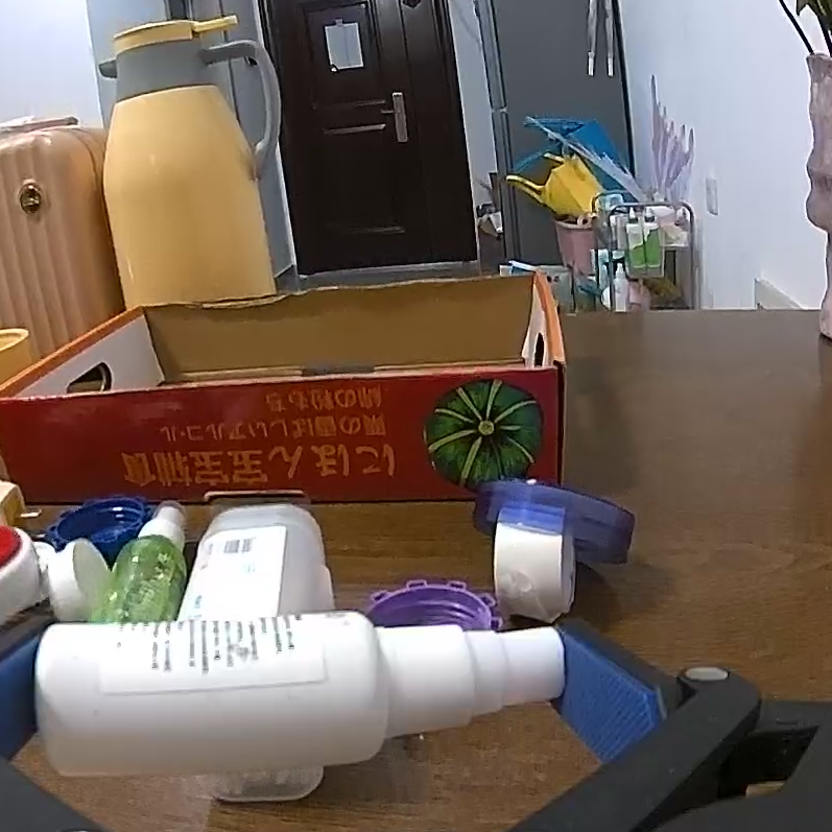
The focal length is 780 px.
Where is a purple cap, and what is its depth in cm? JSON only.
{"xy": [420, 601], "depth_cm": 29.2}
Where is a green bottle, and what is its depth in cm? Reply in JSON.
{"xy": [147, 583], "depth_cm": 30.9}
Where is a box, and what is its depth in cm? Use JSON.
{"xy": [385, 389], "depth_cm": 37.5}
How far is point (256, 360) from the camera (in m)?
0.633
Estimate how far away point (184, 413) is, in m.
0.407
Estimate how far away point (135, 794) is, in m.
0.235
